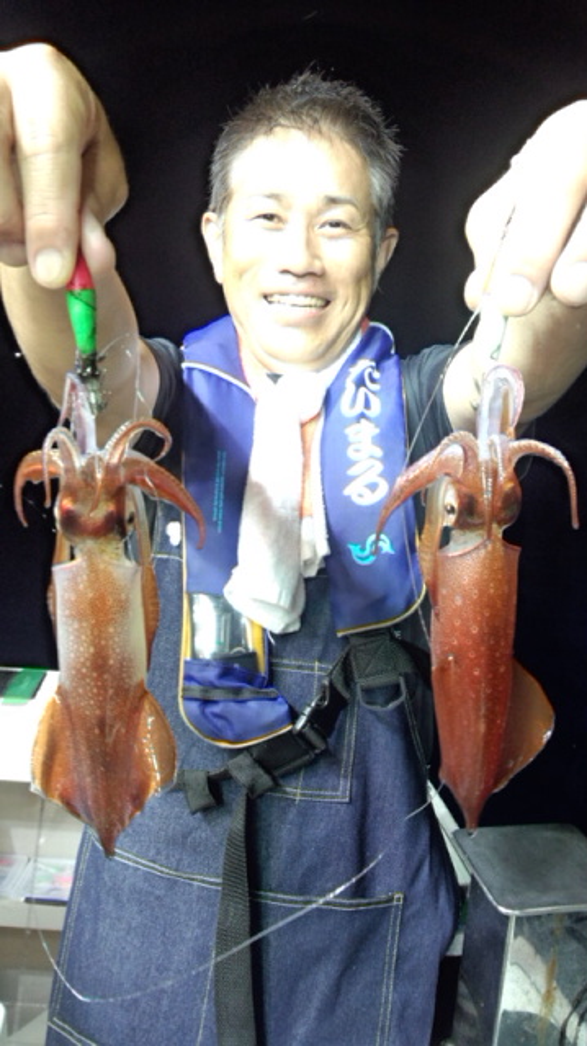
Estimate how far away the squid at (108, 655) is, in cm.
35.0
